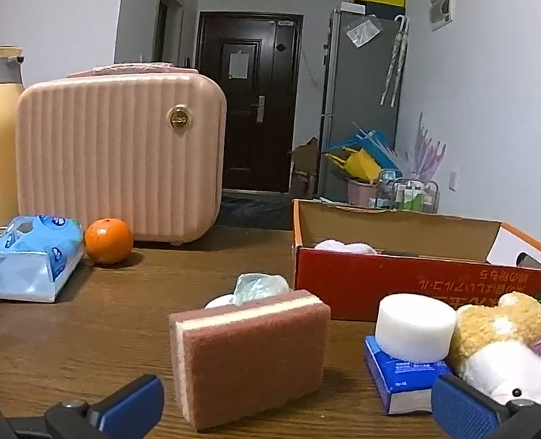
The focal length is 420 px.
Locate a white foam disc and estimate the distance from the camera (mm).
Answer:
(416,327), 282 mm

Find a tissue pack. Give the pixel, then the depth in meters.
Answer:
(26, 259), 0.382 meters

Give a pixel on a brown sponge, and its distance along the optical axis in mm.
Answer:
(248, 358), 246 mm

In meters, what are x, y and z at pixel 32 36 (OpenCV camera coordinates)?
(-1.749, -1.398, 2.524)

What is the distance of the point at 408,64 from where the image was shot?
288.8 centimetres

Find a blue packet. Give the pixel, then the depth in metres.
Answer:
[400, 380], 0.263 metres

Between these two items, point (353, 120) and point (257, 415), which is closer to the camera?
point (257, 415)

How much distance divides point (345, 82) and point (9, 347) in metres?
3.088

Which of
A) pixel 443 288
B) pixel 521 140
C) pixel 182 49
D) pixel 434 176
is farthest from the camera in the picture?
pixel 182 49

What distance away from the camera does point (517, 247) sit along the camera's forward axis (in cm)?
54.1

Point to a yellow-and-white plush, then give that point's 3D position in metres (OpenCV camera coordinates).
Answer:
(486, 326), at (0.167, 0.079, 0.287)

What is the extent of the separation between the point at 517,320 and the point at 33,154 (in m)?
0.626

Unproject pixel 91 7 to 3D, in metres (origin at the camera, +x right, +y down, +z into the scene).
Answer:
(-1.257, -1.516, 2.490)

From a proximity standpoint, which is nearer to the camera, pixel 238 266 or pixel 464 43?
pixel 238 266

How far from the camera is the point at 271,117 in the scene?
496.7 cm

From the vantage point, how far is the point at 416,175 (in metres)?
2.522

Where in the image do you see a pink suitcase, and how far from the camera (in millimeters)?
(121, 155), 547 millimeters

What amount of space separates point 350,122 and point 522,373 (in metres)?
3.051

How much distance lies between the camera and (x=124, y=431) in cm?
10.1

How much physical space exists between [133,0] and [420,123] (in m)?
2.229

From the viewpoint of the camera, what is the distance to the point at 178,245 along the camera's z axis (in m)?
0.597

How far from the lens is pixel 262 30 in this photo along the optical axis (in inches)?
184.92

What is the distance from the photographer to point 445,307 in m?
0.306
